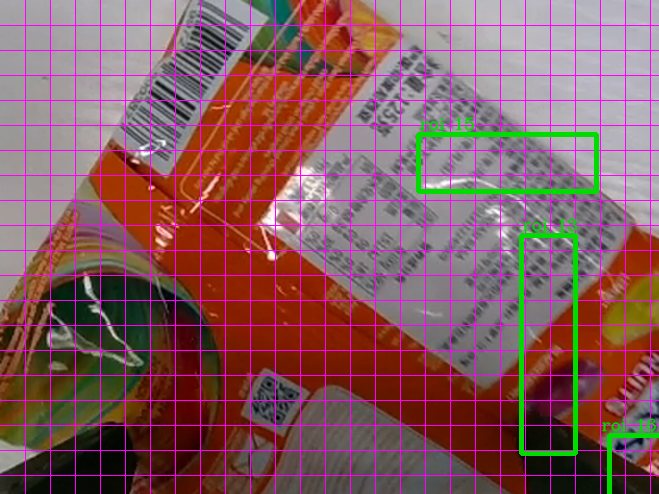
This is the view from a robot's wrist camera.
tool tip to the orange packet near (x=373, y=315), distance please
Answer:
29 mm
